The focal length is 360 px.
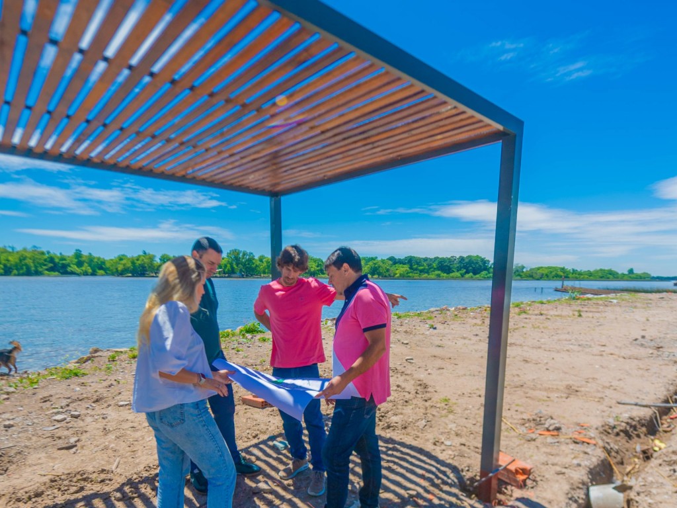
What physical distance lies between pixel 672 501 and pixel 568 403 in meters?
1.70

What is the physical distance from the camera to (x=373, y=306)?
1991 mm

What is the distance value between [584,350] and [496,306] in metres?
7.26

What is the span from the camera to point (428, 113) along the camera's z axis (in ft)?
7.98

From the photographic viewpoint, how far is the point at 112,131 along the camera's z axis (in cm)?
276

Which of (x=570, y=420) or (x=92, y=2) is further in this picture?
(x=570, y=420)

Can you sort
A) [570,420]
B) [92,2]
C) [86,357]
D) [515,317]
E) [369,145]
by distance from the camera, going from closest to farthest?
[92,2] → [369,145] → [570,420] → [86,357] → [515,317]

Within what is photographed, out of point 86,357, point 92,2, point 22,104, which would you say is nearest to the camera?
point 92,2

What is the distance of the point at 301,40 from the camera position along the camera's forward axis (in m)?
1.71

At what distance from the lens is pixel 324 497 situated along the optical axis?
2707mm

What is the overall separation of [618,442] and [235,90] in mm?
5203

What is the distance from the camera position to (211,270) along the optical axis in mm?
2633

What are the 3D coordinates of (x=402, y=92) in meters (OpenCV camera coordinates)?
(0.40, -0.99, 2.19)

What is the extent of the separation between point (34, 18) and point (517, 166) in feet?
9.35

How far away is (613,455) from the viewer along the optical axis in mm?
3680

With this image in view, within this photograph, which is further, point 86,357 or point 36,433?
point 86,357

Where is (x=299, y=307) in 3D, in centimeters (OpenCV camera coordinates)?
(-30, 41, 272)

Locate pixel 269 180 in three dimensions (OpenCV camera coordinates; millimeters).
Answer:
(-816, -871, 4199)

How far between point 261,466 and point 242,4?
3.32 meters

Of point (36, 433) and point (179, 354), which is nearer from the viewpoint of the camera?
point (179, 354)

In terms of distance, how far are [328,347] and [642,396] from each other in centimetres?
518

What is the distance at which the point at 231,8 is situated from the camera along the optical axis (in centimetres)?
153

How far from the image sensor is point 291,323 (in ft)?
8.94
